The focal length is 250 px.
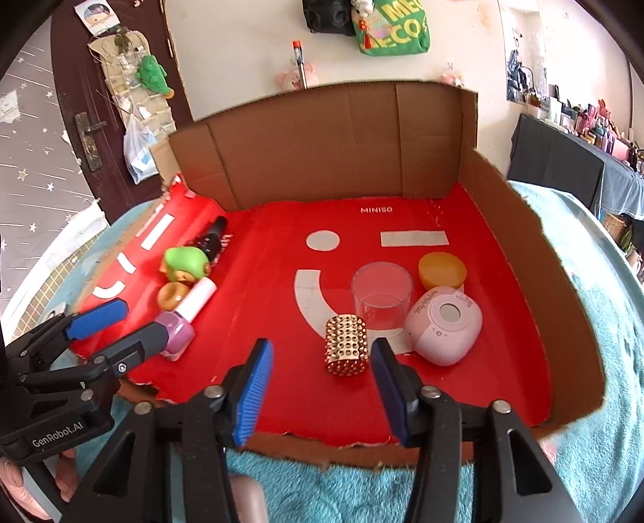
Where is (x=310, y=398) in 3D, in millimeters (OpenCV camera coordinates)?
(-7, 80, 133)

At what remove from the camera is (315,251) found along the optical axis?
0.232 metres

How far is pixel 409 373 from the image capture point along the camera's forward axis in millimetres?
84

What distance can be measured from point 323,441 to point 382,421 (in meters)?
0.035

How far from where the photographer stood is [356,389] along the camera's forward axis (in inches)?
5.24

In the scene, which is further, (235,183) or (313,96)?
(235,183)

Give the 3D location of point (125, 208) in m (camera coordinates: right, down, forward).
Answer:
(-0.808, -0.236, 0.792)

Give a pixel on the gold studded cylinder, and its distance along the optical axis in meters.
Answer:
(347,344), 0.132 meters

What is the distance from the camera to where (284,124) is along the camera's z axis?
0.240 m

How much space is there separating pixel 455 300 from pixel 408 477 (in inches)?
4.25

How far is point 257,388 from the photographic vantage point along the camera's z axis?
0.087 meters

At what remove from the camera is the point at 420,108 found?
0.667 ft

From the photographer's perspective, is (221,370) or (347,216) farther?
(347,216)

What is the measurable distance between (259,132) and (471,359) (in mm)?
287

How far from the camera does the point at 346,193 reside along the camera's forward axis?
0.288 metres

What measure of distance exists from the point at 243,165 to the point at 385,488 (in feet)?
1.080

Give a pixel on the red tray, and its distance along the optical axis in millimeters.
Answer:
(270,250), 241 millimeters

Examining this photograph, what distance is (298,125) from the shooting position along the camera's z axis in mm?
239

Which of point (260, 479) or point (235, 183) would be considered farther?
point (235, 183)
